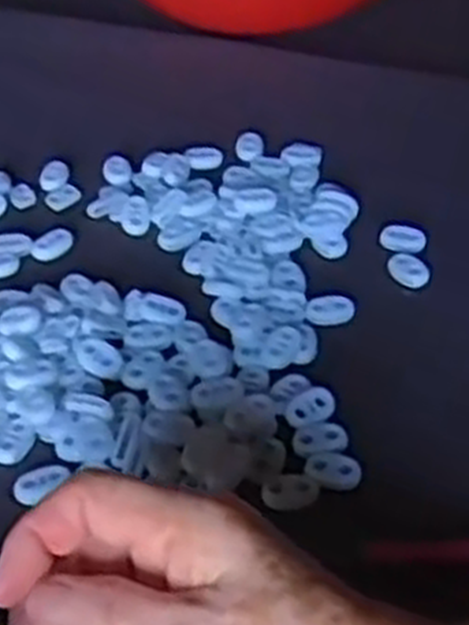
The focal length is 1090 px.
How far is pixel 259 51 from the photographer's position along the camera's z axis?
2.290ft

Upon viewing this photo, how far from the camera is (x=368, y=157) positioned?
586mm

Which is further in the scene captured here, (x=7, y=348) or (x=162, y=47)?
(x=162, y=47)

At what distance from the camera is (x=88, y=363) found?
485 mm

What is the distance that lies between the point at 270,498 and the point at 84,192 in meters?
0.244

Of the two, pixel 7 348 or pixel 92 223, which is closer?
pixel 7 348

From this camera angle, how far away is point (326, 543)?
40.2 cm

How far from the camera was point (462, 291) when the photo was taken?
0.514 meters

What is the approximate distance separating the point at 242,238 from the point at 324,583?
9.92 inches

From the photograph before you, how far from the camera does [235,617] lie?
303 millimetres

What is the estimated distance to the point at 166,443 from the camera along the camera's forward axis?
1.453 feet

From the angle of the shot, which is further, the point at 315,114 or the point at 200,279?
the point at 315,114

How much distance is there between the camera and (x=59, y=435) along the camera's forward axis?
453 mm

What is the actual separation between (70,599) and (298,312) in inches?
8.20

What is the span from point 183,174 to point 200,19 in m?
0.163

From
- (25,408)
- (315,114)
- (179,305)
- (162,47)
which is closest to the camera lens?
(25,408)

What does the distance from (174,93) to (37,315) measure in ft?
0.730

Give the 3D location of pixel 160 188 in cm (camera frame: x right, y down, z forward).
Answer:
(-4.0, -6.7, 58.3)

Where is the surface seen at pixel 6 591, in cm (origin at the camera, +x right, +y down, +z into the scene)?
(-6.9, 8.4, 33.4)

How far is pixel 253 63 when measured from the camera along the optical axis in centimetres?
69.0

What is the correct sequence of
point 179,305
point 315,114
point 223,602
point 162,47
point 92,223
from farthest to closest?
1. point 162,47
2. point 315,114
3. point 92,223
4. point 179,305
5. point 223,602

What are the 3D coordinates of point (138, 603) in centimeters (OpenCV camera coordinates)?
(-2.7, 8.3, 31.8)

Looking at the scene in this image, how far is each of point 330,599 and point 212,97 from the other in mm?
418
